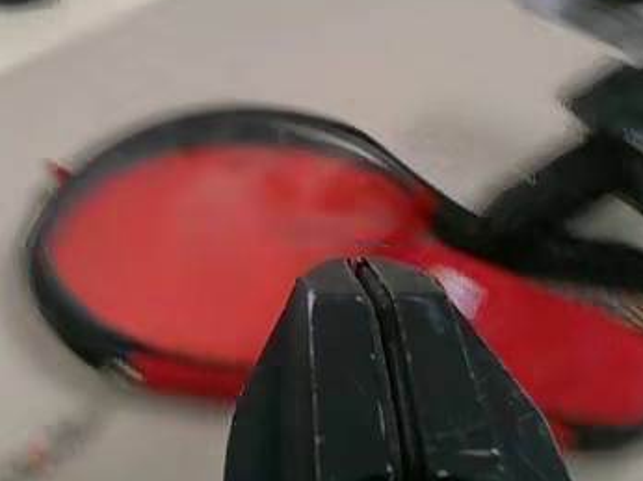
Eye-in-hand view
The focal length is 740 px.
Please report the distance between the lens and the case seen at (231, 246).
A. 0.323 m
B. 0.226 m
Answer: A.
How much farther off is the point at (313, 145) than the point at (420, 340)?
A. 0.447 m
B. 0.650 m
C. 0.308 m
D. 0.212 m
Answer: C.
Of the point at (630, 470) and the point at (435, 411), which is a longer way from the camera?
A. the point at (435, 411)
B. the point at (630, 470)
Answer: B.
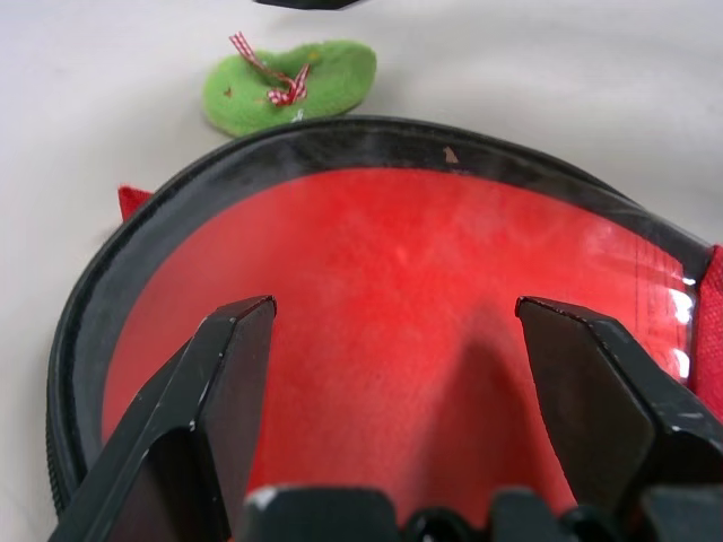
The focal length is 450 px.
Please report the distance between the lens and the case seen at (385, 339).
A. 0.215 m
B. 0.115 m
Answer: B.
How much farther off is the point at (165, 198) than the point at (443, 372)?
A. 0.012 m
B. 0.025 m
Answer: B.
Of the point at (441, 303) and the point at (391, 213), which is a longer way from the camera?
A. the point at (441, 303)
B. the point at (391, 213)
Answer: B.
